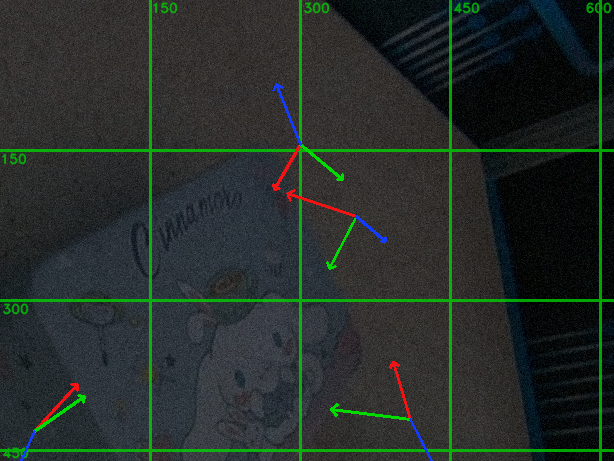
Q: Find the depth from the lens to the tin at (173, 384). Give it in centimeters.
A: Around 24.6 cm
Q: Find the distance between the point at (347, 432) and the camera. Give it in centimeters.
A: Around 46.8 cm
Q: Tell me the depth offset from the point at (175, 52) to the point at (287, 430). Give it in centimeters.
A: Around -14.1 cm
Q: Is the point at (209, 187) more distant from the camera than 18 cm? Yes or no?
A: Yes
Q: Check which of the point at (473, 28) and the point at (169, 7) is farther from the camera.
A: The point at (473, 28)
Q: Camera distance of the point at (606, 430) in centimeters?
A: Around 77.6 cm
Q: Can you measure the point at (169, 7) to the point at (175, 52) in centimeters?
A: Around 3.4 cm
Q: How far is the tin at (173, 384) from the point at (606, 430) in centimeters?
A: Around 67.2 cm
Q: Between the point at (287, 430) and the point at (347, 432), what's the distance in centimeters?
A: Around 18.6 cm
